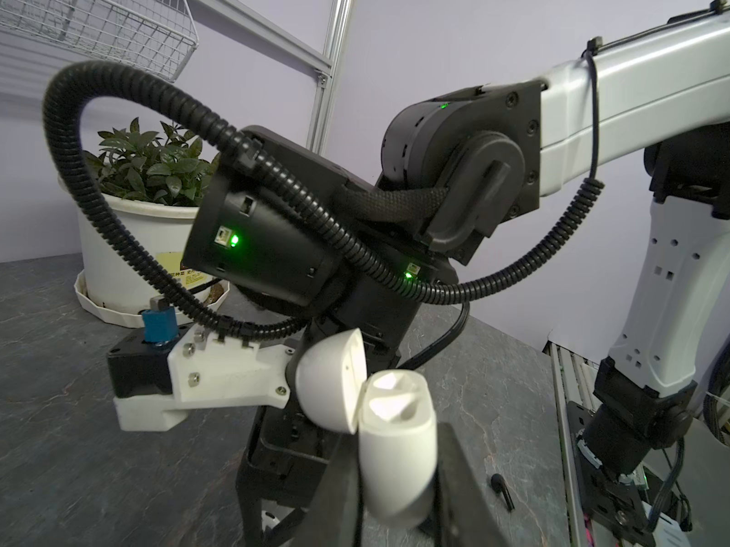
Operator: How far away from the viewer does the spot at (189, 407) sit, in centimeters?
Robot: Estimated at 14.8 cm.
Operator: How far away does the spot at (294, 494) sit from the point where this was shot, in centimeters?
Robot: I'd say 15.0 cm.
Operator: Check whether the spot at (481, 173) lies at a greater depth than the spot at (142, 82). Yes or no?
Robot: yes
